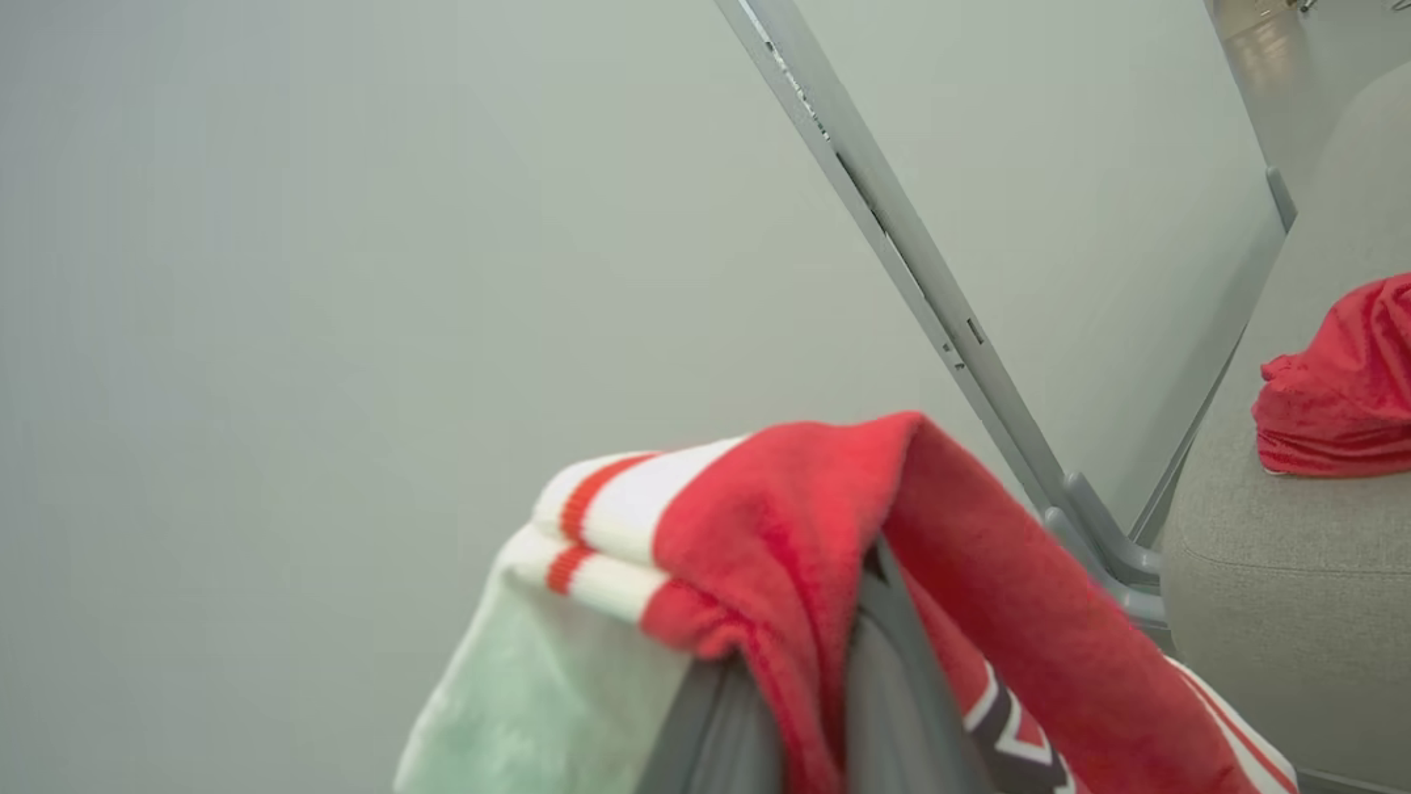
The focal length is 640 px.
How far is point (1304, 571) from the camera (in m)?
0.453
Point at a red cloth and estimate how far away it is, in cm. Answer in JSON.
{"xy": [1367, 408], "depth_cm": 41.6}
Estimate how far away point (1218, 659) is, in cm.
52.2
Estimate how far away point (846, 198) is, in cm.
66.1
